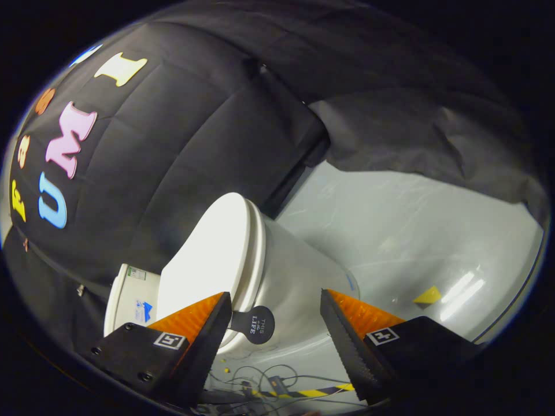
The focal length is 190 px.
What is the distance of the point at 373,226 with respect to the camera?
0.642m

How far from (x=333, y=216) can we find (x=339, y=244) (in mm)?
154

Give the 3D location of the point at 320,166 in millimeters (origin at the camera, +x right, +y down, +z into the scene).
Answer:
(257, -287, 1067)

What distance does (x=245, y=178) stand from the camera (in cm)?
91.6

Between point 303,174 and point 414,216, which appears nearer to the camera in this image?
point 414,216

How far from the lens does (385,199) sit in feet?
2.150

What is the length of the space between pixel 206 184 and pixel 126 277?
23.77 inches

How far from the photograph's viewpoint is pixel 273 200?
1113 mm

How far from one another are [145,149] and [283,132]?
662 millimetres

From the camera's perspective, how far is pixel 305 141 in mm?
951

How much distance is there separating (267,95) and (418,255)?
0.968 m

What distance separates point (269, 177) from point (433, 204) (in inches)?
31.17

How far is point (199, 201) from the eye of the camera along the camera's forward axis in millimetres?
872

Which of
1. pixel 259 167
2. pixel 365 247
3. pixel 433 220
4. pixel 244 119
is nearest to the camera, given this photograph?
pixel 433 220

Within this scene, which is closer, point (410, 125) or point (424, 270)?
point (424, 270)

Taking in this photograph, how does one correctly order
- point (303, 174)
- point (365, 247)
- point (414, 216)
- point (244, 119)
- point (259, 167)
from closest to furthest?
point (414, 216) → point (365, 247) → point (244, 119) → point (259, 167) → point (303, 174)

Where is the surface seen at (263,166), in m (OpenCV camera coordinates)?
(-0.072, -0.241, 0.924)

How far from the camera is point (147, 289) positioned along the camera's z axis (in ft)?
1.473

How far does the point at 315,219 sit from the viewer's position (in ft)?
2.913

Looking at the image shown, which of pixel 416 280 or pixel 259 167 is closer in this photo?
pixel 416 280

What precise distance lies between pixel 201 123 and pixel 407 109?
812mm

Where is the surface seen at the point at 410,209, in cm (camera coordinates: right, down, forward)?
(48.6, 0.4, 55.1)

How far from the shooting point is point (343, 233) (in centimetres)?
72.8
